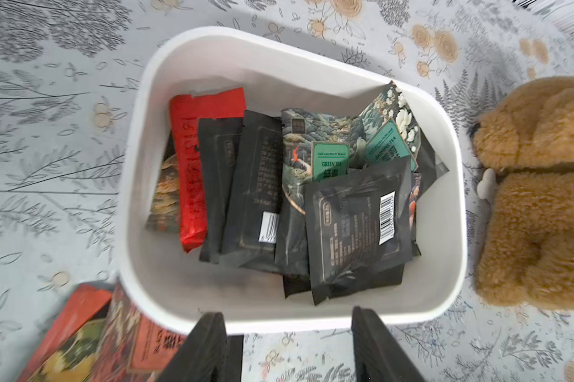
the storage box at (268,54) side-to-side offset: left by 1 cm
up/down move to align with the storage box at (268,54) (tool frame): up by 5 cm
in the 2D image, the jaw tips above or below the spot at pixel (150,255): below
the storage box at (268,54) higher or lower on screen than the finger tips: higher
